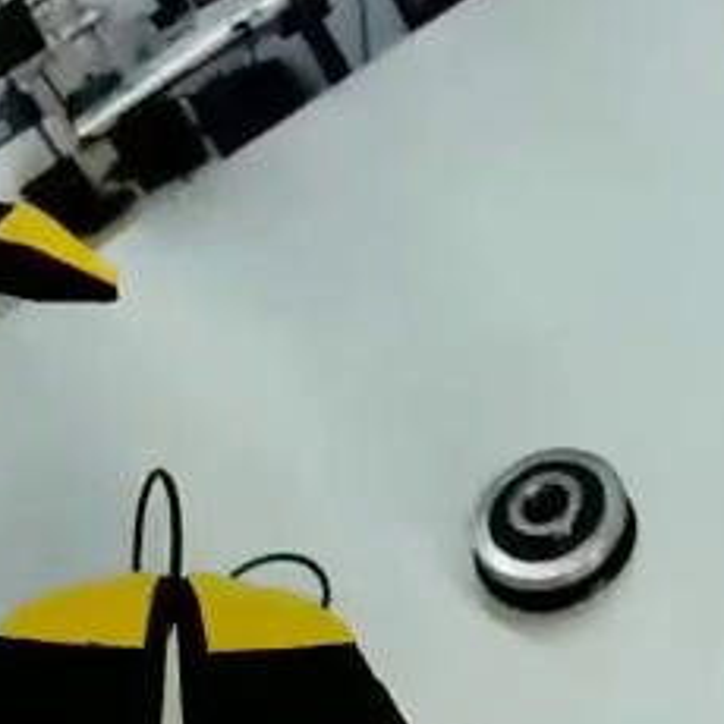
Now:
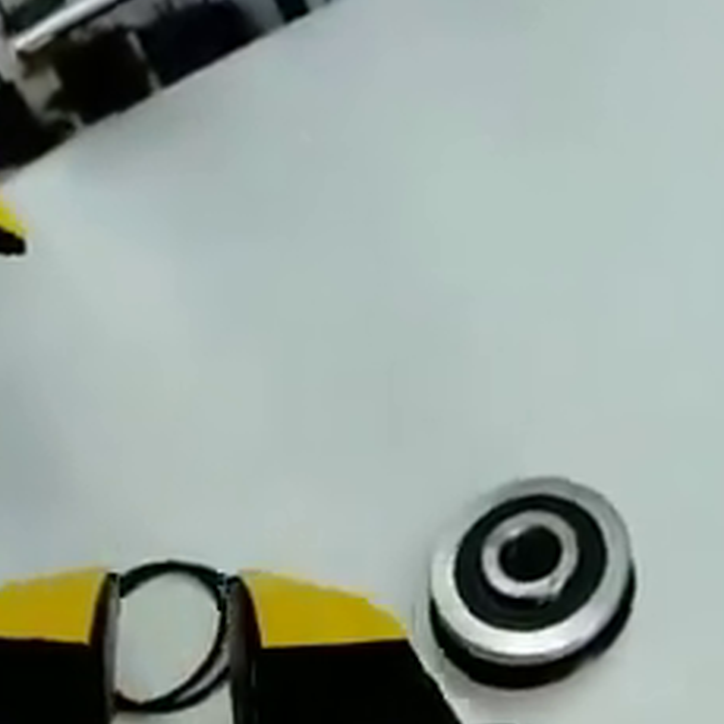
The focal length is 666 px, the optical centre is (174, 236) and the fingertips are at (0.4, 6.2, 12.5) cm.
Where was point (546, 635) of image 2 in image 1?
[562, 562]
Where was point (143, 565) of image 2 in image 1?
[253, 559]
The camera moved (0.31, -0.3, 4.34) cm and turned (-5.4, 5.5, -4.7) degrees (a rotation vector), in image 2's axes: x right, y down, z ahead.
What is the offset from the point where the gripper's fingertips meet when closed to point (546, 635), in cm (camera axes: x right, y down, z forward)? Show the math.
Same point in image 1: (562, 562)
Lens distortion: too large to triangulate
Estimated depth ≈ 9.1 cm
Right of the camera ≈ 6.7 cm
Down from the camera ≈ 7.2 cm
Offset = (right, down, depth) - fingertips = (6.7, 7.2, 9.1) - (0.4, 6.2, 12.5) = (6.3, 1.0, -3.4) cm
Between the fingers? no
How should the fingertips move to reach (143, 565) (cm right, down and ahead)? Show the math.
Same point in image 1: (253, 559)
Lens distortion: large, but it mostly cancels out here
With the camera's turn undone = (253, 559) rotated by (5.4, -5.5, 4.7) degrees = (164, 486)
Disparity in y = 486 - 565 = -79 px
Pixels from centre = 486 - 236 = 250 px
Depth = (focal length × move down - pixels from centre × move ahead) / disparity = (666 × (-0.3) - 250 × 4.34) / (-79) = (-199.8 - 1085) / (-79) = -1284.8 / (-79) = 16.3 cm
Right of the camera ≈ -0.8 cm
Down from the camera ≈ 8.8 cm
Offset = (right, down, depth) - fingertips = (-0.8, 8.8, 16.3) - (0.4, 6.2, 12.5) = (-1.2, 2.6, 3.8) cm
Between the fingers? no
